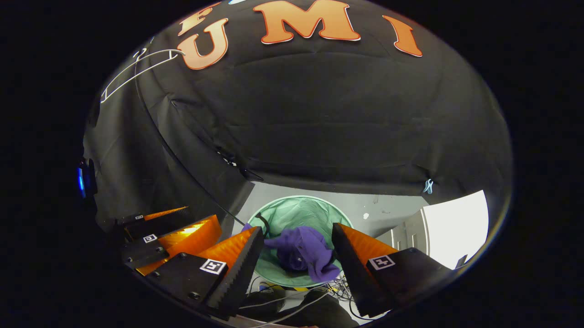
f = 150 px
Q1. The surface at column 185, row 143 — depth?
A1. 73.8cm.

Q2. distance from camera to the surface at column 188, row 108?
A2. 64.1cm.

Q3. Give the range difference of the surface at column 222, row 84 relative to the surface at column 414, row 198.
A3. -29.9cm.

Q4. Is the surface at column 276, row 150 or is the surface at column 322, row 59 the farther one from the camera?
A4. The surface at column 276, row 150.

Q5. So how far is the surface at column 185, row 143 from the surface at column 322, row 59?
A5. 91.5cm.

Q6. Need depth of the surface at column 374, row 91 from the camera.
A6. 46.2cm.

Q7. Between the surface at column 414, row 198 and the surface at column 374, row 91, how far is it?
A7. 96.1cm.

